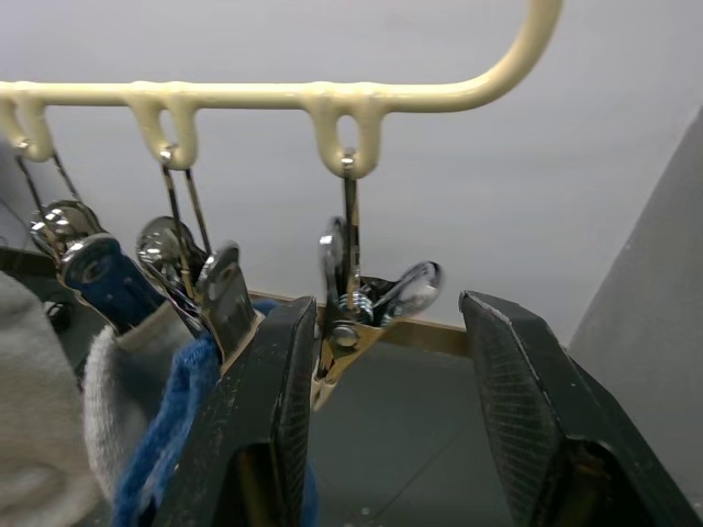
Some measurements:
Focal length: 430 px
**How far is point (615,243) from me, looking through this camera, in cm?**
86.3 centimeters.

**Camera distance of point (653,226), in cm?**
74.6 centimeters.

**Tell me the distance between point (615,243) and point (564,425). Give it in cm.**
95.3 centimeters.

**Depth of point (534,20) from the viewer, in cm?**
10.0 centimeters.

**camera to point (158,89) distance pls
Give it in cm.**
13.0 centimeters.

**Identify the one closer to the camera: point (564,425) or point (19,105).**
Point (564,425).

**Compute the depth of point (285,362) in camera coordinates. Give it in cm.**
7.3 centimeters.

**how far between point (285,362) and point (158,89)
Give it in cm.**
10.2 centimeters.

